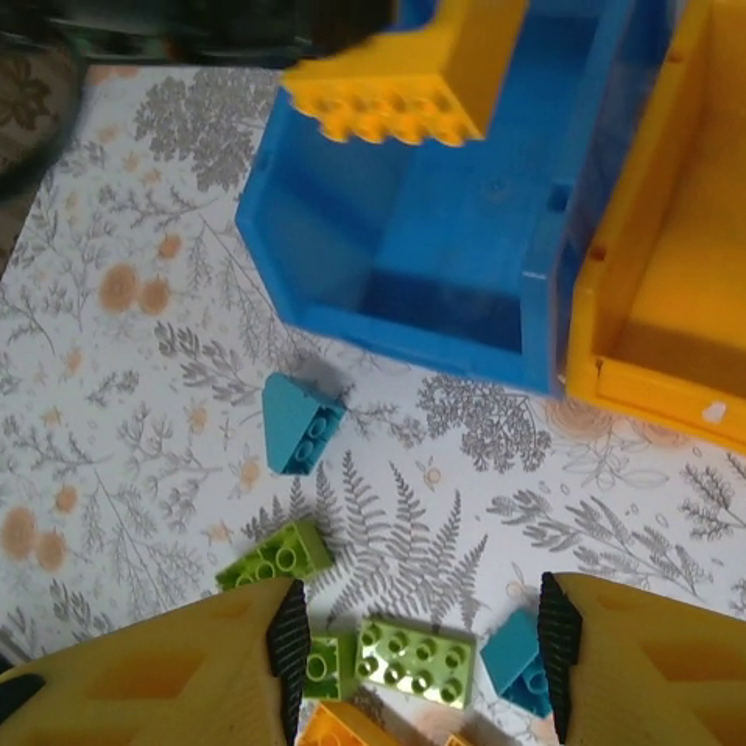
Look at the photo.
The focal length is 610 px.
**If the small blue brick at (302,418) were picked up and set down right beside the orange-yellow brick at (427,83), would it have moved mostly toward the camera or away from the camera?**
toward the camera

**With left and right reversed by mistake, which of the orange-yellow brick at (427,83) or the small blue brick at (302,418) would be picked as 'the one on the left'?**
the orange-yellow brick

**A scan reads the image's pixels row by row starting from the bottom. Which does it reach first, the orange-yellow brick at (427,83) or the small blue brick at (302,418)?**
the small blue brick

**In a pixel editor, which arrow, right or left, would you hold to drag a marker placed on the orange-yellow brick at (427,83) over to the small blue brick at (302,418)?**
left

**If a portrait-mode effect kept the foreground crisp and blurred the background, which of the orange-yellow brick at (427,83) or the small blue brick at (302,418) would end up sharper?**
the orange-yellow brick

